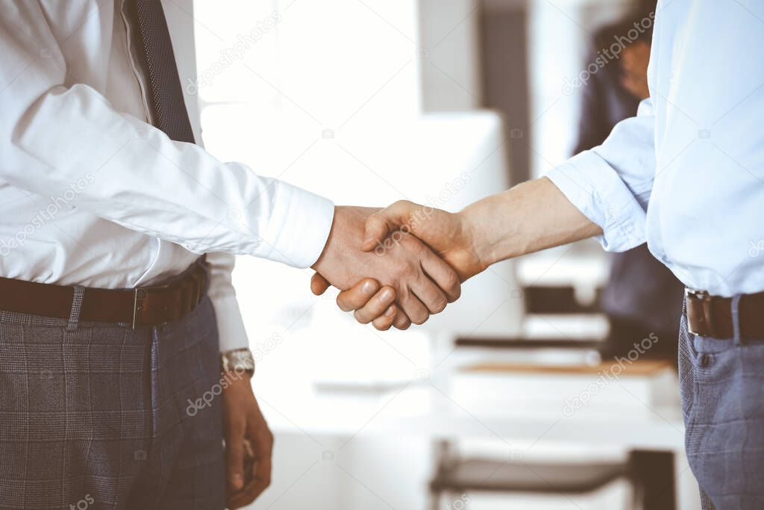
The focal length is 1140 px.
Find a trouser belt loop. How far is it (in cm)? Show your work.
Location: (736, 319)
Opposite edges: (735, 295), (737, 345)
Size in pixels = √((737 - 735)² + (345 - 295)²) = 50 px
Physical size ≈ 4.4 cm
Depth = focal length · physical size / size in pixels = 1140 · 4.4 / 50 = 100.3 cm
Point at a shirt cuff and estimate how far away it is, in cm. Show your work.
Location: (602, 199)
Opposite edges: (568, 160), (639, 244)
Size in pixels = √((639 - 568)² + (244 - 160)²) = 110 px
Physical size ≈ 11.9 cm
Depth = focal length · physical size / size in pixels = 1140 · 11.9 / 110 = 123.3 cm
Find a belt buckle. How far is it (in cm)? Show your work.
Location: (706, 310)
Opposite edges: (697, 289), (709, 336)
Size in pixels = √((709 - 697)² + (336 - 289)²) = 49 px
Physical size ≈ 4.4 cm
Depth = focal length · physical size / size in pixels = 1140 · 4.4 / 49 = 102.4 cm
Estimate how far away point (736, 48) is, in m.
1.02
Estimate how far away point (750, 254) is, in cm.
102.0
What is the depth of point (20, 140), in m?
1.05
